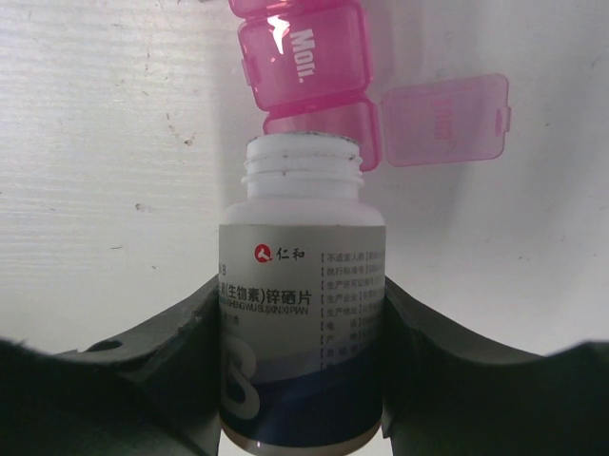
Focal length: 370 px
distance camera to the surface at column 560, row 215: 16.5 cm
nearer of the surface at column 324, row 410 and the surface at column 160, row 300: the surface at column 324, row 410
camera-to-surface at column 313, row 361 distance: 9.2 cm
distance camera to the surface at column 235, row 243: 9.7 cm
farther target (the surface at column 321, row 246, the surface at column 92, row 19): the surface at column 92, row 19
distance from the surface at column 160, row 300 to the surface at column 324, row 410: 14.2 cm
